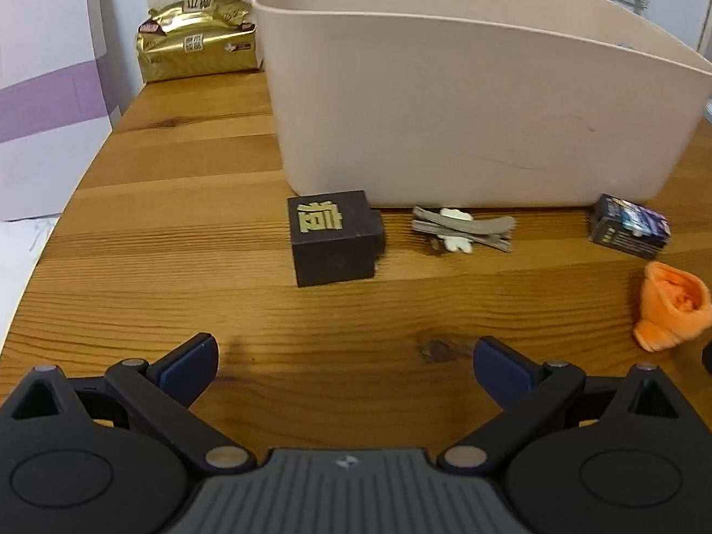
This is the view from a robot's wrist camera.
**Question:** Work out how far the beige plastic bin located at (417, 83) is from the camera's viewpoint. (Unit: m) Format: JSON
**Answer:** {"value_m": 0.165}

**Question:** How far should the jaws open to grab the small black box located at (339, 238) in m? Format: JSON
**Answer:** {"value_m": 0.042}

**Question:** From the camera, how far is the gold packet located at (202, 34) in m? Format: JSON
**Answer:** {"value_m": 0.362}

